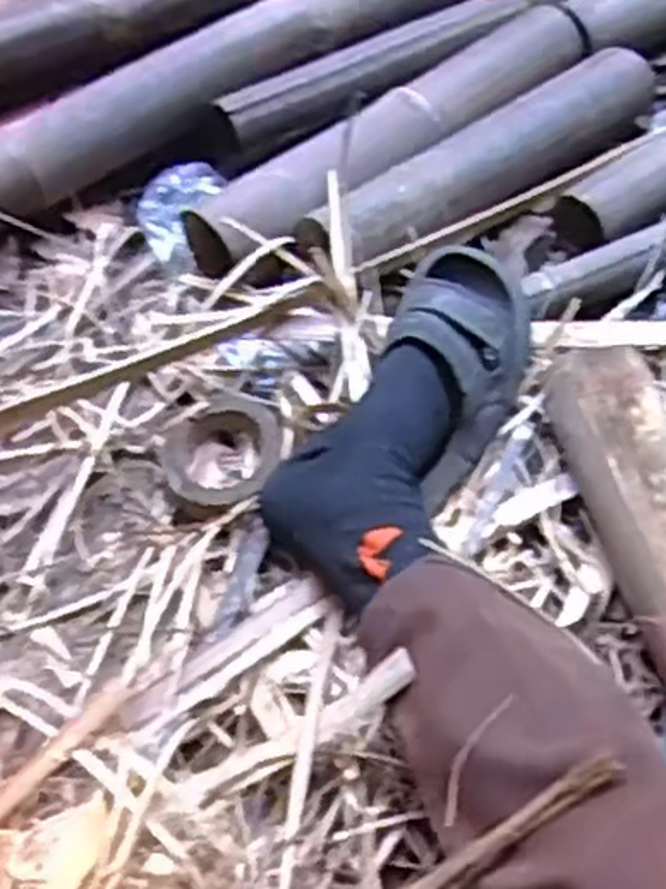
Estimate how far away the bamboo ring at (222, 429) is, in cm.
79.9
